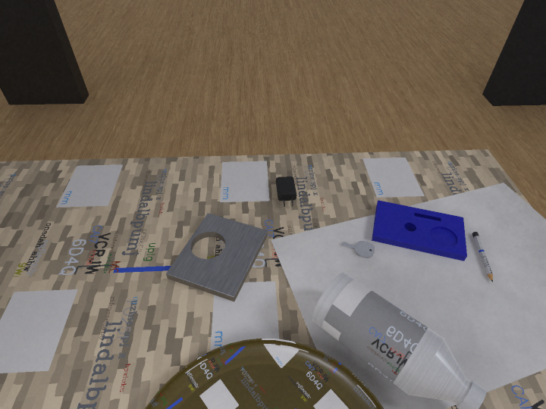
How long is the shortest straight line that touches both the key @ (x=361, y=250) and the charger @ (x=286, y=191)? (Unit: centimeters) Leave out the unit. 10
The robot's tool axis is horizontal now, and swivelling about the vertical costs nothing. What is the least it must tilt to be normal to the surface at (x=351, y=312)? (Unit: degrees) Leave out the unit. 61
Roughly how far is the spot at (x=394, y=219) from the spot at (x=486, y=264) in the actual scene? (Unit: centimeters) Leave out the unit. 13
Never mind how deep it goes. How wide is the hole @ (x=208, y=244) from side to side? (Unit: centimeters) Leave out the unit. 5
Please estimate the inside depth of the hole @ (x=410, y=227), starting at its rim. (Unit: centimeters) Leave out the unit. 1
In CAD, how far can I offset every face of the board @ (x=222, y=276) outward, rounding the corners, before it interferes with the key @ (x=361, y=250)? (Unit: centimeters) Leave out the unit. 11
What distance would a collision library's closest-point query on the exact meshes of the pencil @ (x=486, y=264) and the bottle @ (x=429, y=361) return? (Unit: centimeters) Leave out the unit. 15
